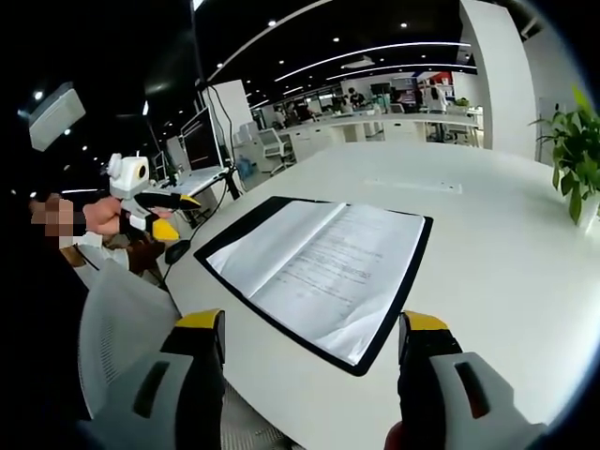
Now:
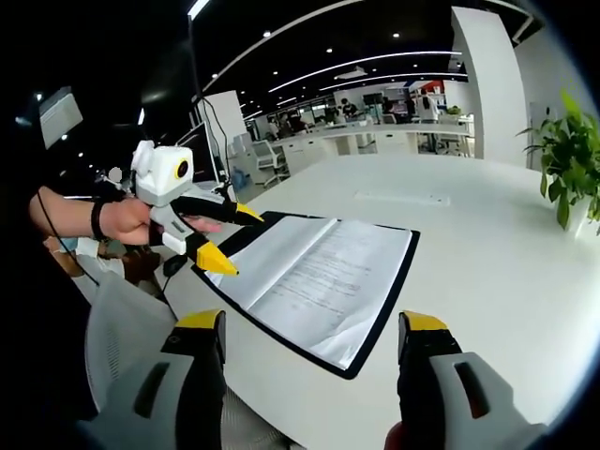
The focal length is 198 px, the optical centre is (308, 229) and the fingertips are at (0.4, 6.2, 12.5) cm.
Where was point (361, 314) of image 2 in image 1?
[372, 304]
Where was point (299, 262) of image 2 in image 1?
[306, 248]
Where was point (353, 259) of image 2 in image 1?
[364, 244]
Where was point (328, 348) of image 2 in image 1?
[336, 341]
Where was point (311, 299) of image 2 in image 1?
[318, 287]
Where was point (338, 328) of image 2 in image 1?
[348, 319]
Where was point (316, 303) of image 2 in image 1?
[324, 291]
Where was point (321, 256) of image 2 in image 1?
[329, 241]
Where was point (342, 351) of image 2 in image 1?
[352, 344]
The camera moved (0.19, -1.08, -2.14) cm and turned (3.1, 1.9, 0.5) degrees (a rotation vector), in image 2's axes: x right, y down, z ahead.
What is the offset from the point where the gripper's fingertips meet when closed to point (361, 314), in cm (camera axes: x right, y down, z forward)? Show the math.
Match in image 1: (372, 304)
Lens distortion: small
With the camera's turn undone = (372, 304) rotated by (-3.1, -1.9, -0.5) degrees = (367, 315)
Shift in x = 367 - 361 = 6 px, too small to triangulate
Depth ≈ 24.2 cm
Right of the camera ≈ 7.1 cm
Down from the camera ≈ 11.4 cm
From the fingertips = (right, down, depth) - fingertips = (7.1, 11.4, 24.2) - (0.4, 6.2, 12.5) = (6.7, 5.2, 11.7) cm
Is that point where the fingertips would close? no
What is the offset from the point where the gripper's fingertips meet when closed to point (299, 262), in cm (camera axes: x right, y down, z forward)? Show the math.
Match in image 1: (306, 248)
Lens distortion: small
With the camera's turn undone = (306, 248) rotated by (-3.1, -1.9, -0.5) degrees = (300, 259)
Shift in y = 259 - 262 = -3 px, too small to triangulate
Depth ≈ 37.3 cm
Right of the camera ≈ -1.7 cm
Down from the camera ≈ 6.5 cm
From the fingertips = (right, down, depth) - fingertips = (-1.7, 6.5, 37.3) - (0.4, 6.2, 12.5) = (-2.1, 0.3, 24.8) cm
Is that point where the fingertips would close? no
